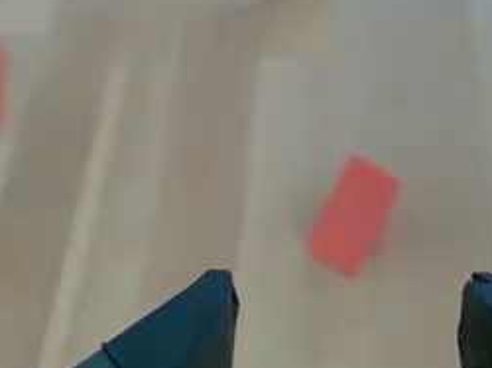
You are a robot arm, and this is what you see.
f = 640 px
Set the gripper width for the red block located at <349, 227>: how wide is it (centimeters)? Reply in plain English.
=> For the red block located at <349, 227>, the width is 3.2cm.
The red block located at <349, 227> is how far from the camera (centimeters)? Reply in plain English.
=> The camera sees the red block located at <349, 227> at a depth of 33.3cm.
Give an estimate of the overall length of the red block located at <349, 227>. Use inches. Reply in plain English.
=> The span of the red block located at <349, 227> along its longest direction is 2.3in.
